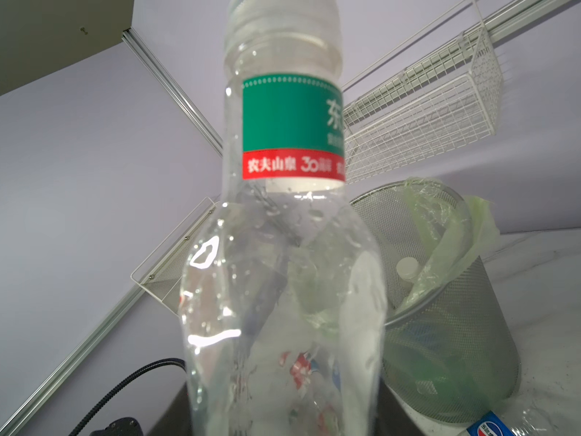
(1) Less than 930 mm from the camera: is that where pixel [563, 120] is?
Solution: Yes.
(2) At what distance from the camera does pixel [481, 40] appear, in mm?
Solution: 350 mm.
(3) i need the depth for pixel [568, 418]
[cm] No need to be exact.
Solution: 33 cm.
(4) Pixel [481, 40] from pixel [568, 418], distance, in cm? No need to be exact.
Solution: 48 cm.
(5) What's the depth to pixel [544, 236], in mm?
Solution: 494 mm.
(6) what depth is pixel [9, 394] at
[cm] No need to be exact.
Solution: 53 cm.
